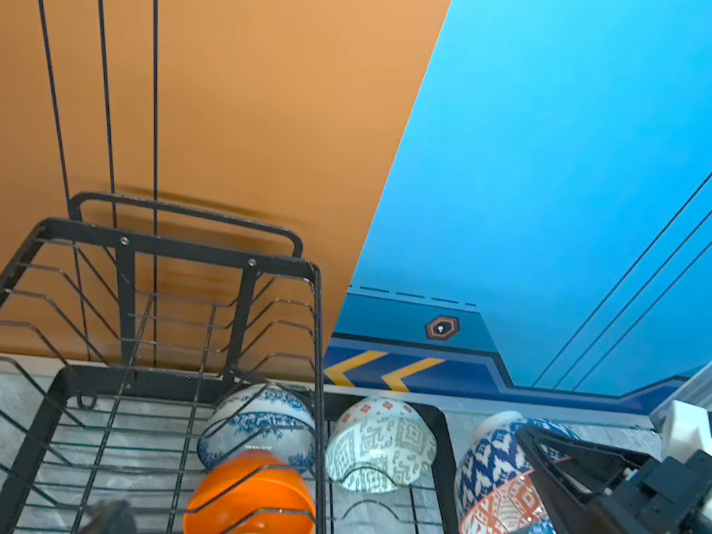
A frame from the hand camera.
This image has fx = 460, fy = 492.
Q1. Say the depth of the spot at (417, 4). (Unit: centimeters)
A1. 33.3 centimeters

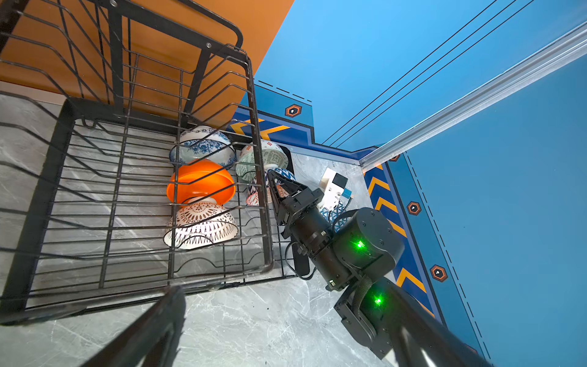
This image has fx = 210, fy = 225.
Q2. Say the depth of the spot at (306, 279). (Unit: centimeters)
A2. 48.8 centimeters

